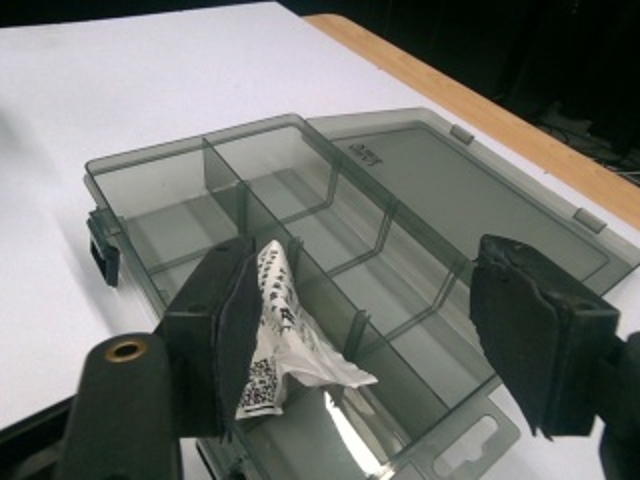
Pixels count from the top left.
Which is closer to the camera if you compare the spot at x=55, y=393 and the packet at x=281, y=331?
The packet at x=281, y=331
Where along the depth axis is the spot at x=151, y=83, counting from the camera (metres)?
About 0.37 m
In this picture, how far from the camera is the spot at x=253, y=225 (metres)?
About 0.24 m
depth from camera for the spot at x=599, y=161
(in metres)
About 1.67 m
